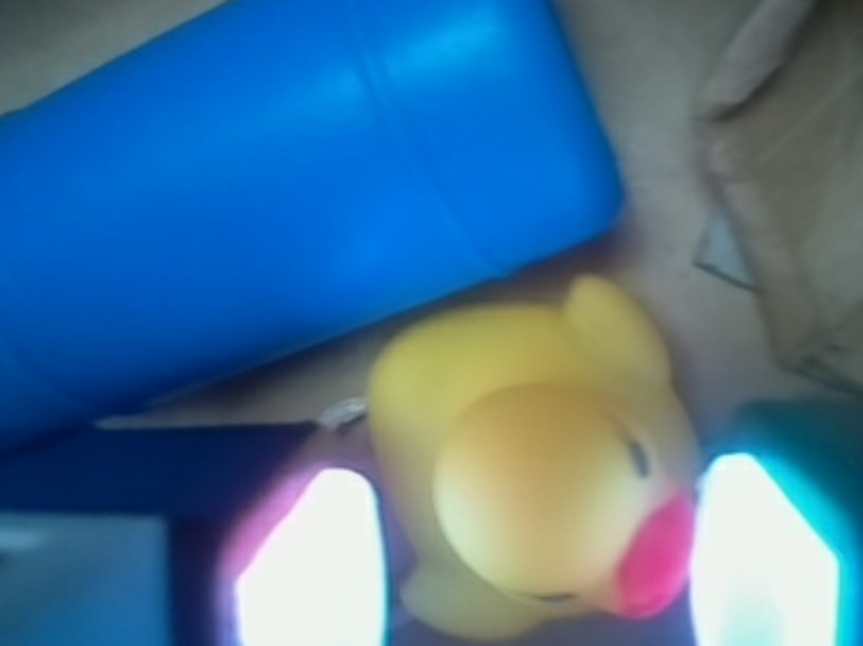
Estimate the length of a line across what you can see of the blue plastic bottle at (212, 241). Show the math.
True size ≈ 3.1 cm
Endpoints: (135, 50), (261, 360)
Size in pixels = √((261 − 135)² + (360 − 50)²) = 335 px
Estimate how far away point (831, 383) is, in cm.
7.4
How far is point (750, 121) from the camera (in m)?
0.07
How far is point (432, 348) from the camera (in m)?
0.07
